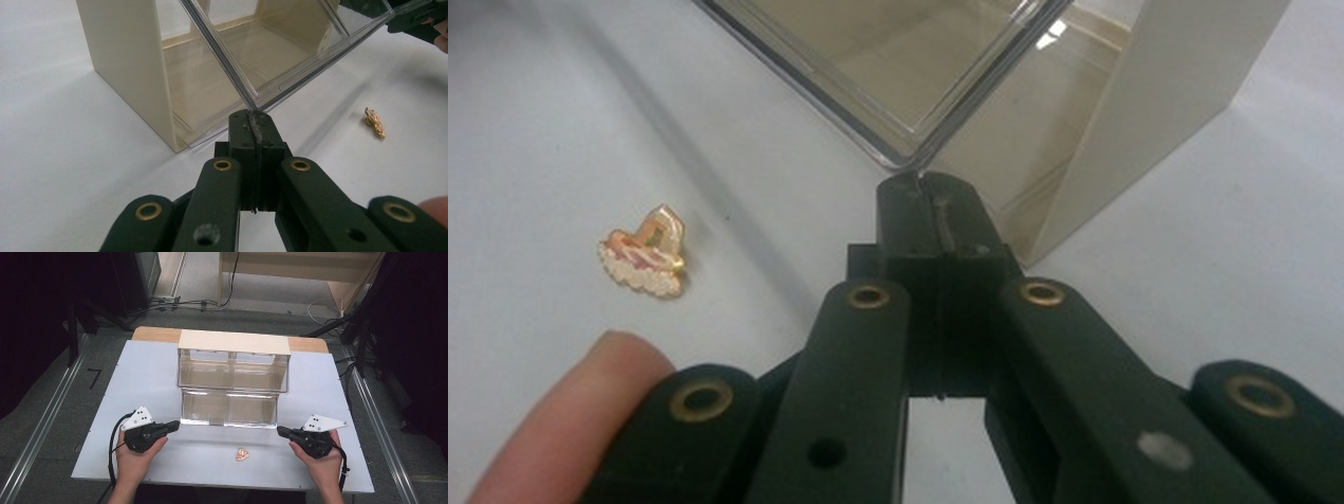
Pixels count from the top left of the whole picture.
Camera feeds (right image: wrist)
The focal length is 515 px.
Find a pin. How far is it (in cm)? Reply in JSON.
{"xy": [645, 256], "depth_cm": 18.0}
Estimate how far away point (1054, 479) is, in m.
0.061
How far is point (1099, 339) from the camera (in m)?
0.064
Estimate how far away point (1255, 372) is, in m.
0.060
